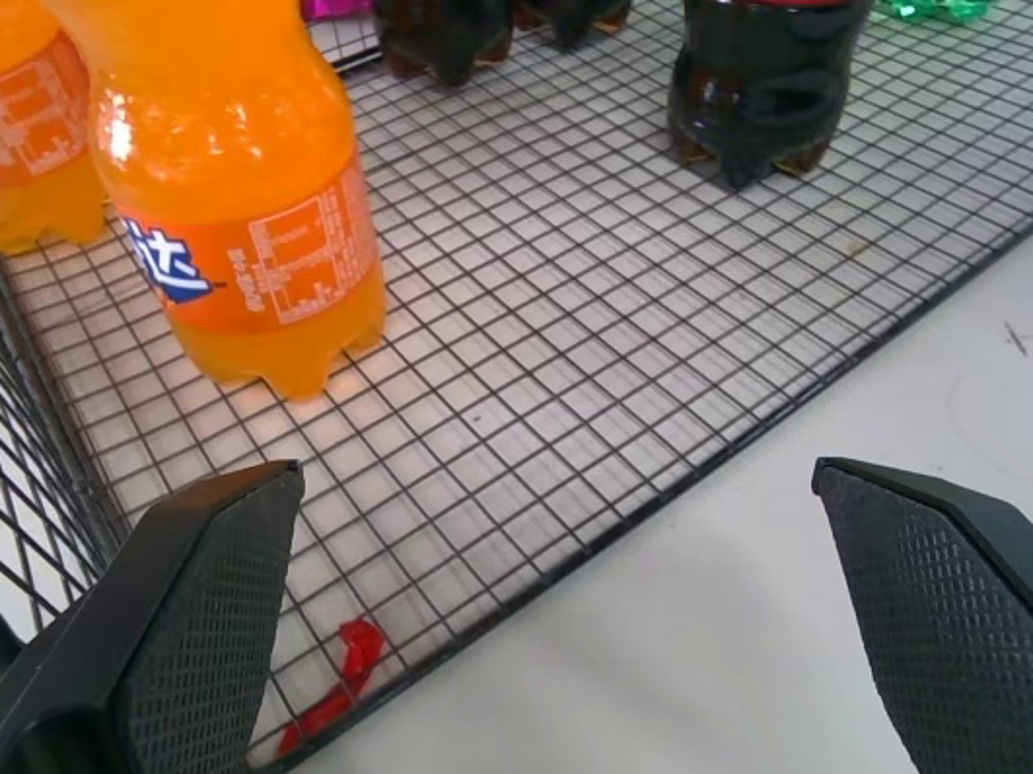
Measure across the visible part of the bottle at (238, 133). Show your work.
Real size ~ 5.9 cm
Endpoints: (108, 187), (343, 90)
Size in the image = sqrt((343 - 108)**2 + (187 - 90)**2) = 254 px
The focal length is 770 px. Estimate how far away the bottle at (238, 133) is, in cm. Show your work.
Depth = focal length * real size / size in the image = 770 * 5.9 / 254 = 17.9 cm
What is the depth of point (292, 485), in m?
0.105
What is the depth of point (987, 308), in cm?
23.3
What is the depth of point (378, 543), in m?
0.197
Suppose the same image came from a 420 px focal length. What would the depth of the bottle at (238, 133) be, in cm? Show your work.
Depth = focal length * real size / size in the image = 420 * 5.9 / 254 = 9.8 cm
